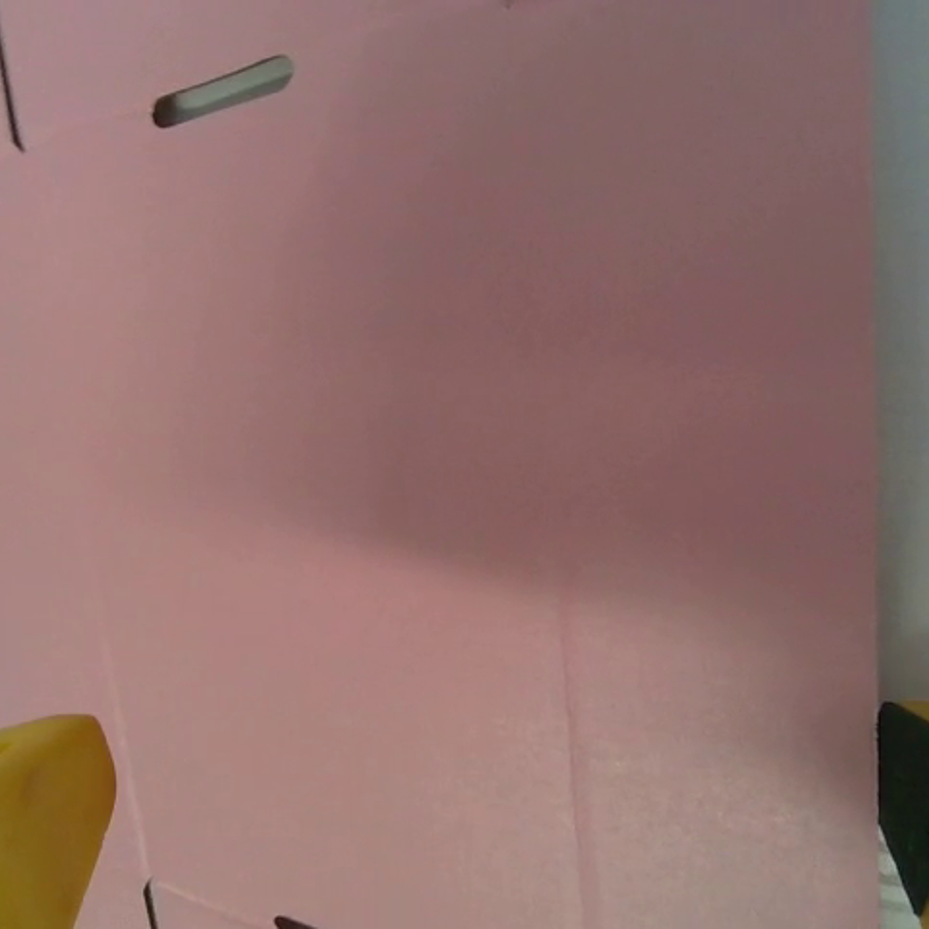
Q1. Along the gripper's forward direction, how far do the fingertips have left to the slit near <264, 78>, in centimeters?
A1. about 5.6 cm

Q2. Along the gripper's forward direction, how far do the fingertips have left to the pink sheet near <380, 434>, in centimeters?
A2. about 3.5 cm

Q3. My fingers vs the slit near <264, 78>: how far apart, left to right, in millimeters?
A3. left by 34 mm

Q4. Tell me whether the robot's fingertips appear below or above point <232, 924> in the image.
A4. above

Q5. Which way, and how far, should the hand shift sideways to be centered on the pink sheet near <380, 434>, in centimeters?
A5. left by 1.7 cm

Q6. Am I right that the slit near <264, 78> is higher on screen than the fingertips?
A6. yes

